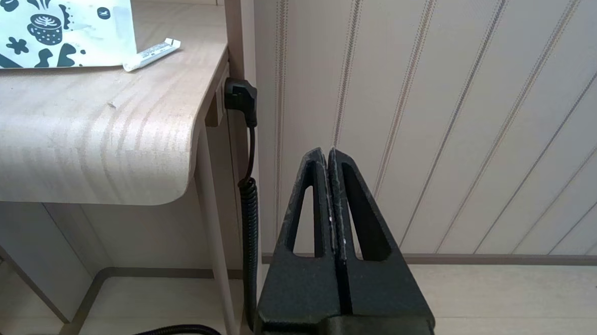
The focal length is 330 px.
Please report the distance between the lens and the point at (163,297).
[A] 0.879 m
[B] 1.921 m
[A]

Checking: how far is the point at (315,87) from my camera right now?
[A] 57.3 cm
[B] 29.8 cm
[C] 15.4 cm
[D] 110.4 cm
[A]

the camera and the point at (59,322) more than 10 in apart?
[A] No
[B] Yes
[B]

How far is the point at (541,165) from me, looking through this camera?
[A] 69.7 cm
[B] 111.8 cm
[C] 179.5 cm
[A]

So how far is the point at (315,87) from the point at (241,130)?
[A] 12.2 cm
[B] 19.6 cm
[B]

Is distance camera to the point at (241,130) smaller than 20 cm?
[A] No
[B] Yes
[A]

